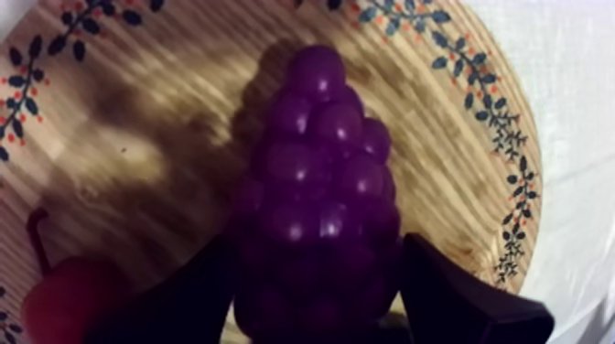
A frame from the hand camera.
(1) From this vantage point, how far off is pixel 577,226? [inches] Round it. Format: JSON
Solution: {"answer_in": 8}
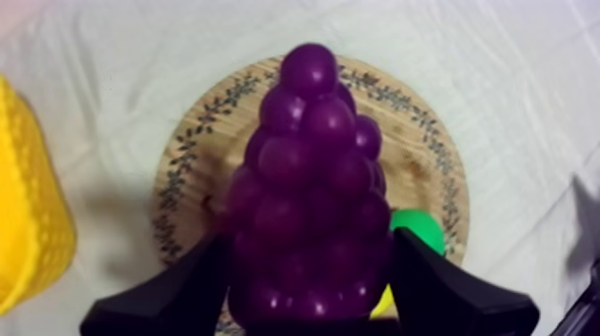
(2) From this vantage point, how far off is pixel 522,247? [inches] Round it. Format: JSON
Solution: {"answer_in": 14}
